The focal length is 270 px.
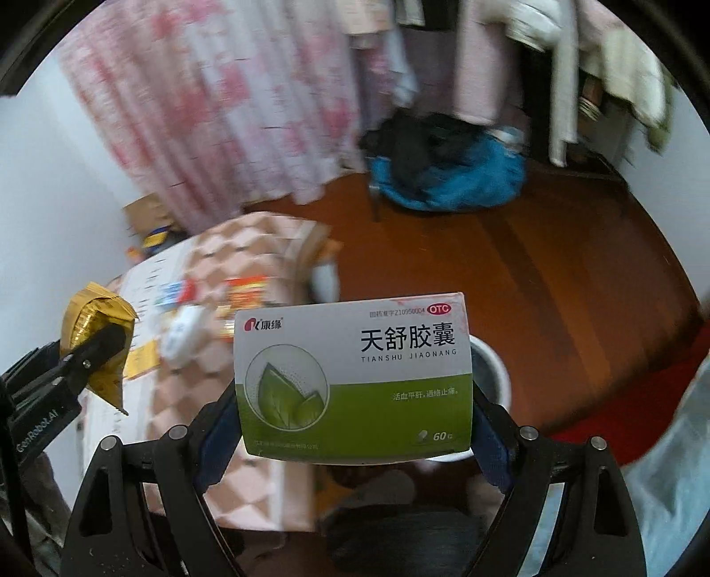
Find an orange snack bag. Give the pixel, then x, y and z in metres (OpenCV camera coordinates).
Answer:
[244,292], at (-0.170, -0.013, 0.406)

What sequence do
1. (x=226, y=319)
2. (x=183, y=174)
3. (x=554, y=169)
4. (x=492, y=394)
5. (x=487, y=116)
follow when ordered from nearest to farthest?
(x=226, y=319), (x=492, y=394), (x=487, y=116), (x=183, y=174), (x=554, y=169)

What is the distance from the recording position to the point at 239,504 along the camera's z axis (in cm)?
26.6

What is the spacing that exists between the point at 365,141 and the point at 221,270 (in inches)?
33.49

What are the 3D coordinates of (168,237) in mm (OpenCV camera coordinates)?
(-864, -299, 1053)

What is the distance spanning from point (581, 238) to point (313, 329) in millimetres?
1273

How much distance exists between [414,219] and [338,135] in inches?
19.89

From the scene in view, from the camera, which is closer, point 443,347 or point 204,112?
point 443,347

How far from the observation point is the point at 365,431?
8.5cm

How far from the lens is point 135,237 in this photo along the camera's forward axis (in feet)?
3.446

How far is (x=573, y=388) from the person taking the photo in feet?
1.988

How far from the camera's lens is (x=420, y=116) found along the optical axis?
0.882 metres

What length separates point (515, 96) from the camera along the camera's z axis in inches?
32.34

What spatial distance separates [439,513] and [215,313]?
0.453 metres

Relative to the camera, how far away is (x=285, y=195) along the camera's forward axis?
1.232 metres

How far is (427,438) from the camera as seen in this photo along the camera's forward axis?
0.082 meters

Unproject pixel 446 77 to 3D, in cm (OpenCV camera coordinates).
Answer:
(40.8, -97.5, 84.2)
